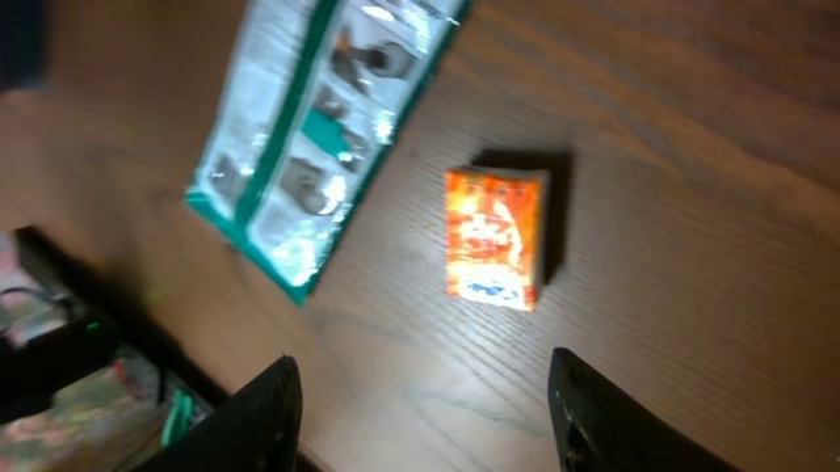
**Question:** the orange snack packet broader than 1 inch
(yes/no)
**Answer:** yes

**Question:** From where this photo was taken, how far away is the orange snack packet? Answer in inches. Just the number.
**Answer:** 8.6

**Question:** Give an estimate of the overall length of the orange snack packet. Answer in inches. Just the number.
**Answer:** 2.9

